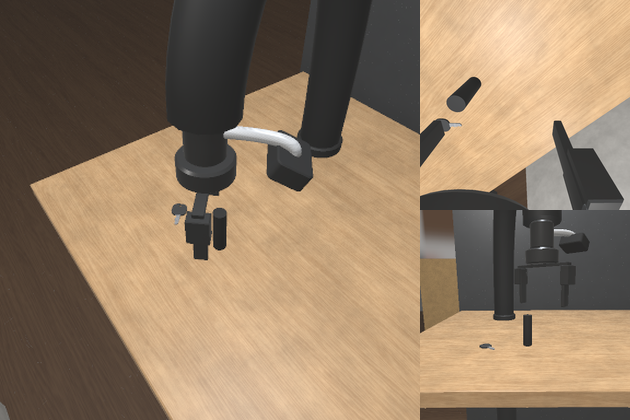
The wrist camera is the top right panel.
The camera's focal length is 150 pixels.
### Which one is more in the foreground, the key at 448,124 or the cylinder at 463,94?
It's the cylinder.

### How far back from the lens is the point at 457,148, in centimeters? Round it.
Around 29 centimeters.

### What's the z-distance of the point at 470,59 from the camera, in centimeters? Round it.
About 22 centimeters.

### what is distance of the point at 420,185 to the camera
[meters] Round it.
Close to 0.34 meters.

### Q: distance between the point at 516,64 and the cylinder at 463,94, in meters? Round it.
Straight line: 0.09 meters.

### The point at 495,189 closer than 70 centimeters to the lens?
Nope

